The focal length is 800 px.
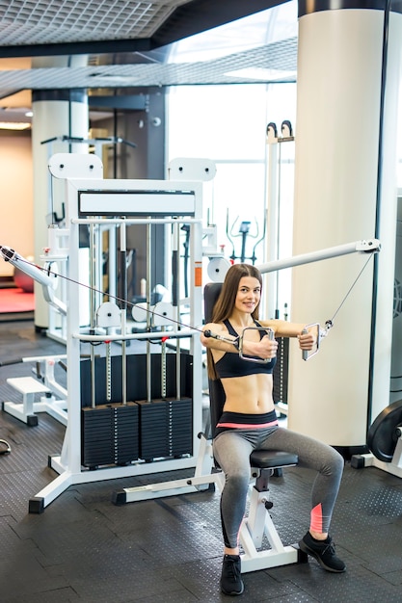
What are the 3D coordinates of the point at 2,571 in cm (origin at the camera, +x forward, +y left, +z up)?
(296, 74, -100)

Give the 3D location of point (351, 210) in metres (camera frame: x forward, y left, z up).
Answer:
(4.16, -0.79, 0.48)

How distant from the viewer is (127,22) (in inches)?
206

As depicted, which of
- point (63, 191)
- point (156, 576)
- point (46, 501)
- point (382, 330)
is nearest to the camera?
point (156, 576)

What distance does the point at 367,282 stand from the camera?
4211 millimetres

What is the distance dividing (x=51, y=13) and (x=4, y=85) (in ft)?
8.69

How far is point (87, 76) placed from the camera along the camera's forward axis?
691 cm

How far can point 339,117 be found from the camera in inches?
163

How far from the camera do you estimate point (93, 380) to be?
3943 mm

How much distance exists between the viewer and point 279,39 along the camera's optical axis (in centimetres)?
516

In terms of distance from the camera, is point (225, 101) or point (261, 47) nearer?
point (261, 47)

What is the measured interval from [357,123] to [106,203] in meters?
1.38

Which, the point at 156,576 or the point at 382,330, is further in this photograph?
the point at 382,330

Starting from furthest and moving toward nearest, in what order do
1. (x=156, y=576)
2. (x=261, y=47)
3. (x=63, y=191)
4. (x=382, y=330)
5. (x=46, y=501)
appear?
(x=63, y=191) → (x=261, y=47) → (x=382, y=330) → (x=46, y=501) → (x=156, y=576)

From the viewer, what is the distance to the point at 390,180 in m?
4.27

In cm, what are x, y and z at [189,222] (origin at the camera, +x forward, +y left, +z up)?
(395, 6, 39)

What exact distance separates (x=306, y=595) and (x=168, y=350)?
14.4ft

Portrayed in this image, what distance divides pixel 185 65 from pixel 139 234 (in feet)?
11.8

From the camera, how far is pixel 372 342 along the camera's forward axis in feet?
14.0

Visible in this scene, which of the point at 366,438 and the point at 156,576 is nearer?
the point at 156,576

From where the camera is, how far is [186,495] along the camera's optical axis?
3.83 metres

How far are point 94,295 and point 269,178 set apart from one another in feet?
5.08

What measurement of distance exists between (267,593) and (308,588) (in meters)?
0.16
